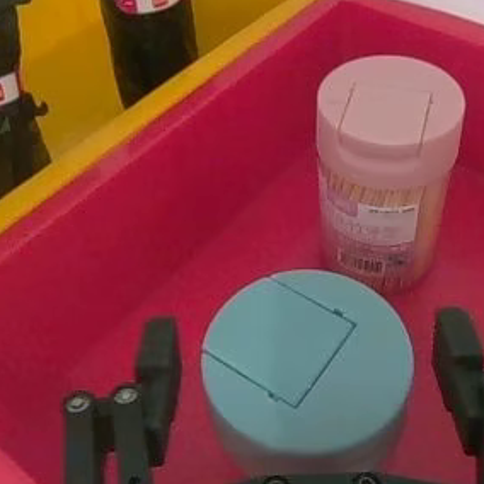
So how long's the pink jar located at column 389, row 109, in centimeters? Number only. 8.9
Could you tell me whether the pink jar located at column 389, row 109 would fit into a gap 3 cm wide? no
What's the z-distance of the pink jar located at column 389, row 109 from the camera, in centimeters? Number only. 22.1
